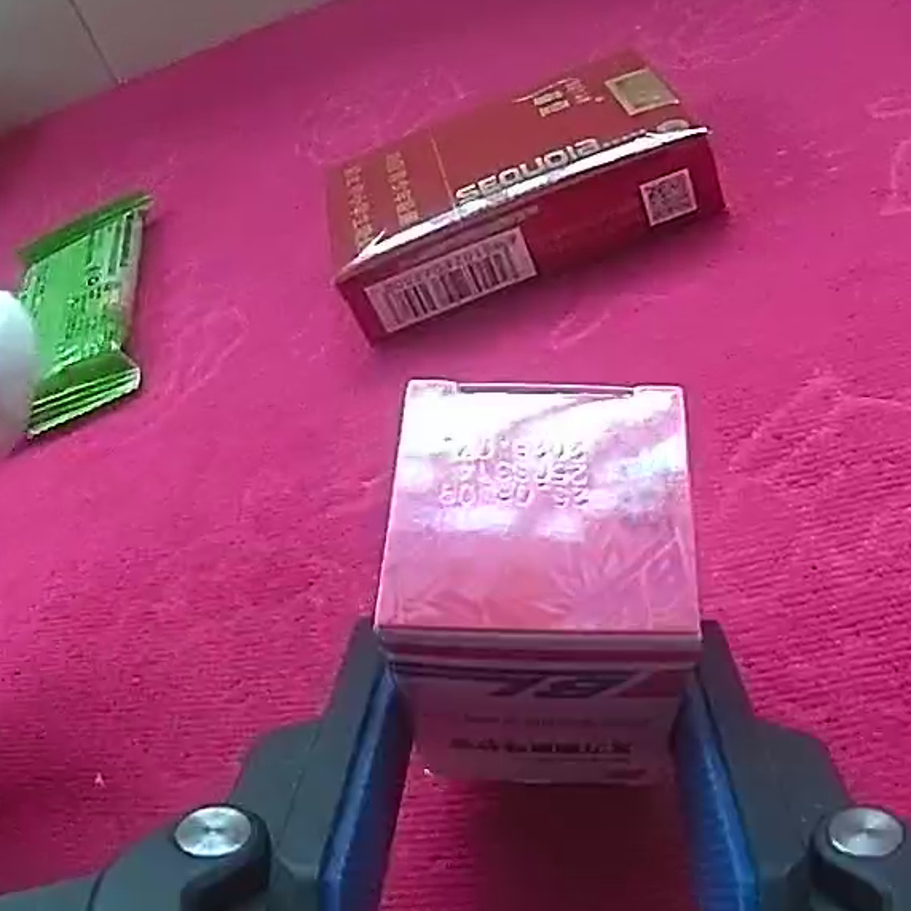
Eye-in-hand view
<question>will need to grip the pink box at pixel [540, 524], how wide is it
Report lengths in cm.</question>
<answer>3.3 centimeters</answer>
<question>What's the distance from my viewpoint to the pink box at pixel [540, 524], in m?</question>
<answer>0.104 meters</answer>
